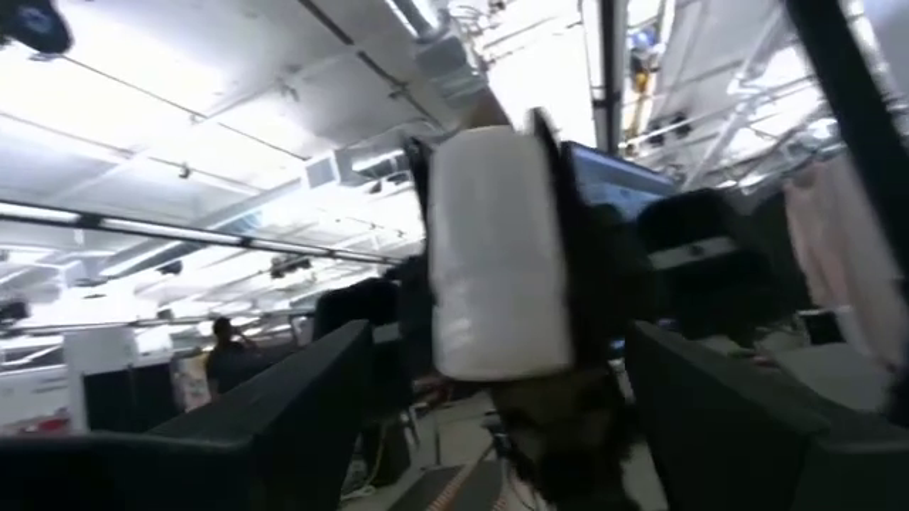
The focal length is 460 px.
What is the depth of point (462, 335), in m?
0.12
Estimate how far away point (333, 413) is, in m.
0.08
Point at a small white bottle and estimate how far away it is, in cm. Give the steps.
Location: (497, 260)
Edges: (482, 128), (506, 379)
Size in pixels = sqrt((506 - 482)^2 + (379 - 128)^2) = 252 px
True size ≈ 6.7 cm
Depth = focal length * true size / size in pixels = 460 * 6.7 / 252 = 12.2 cm
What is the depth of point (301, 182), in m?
3.33
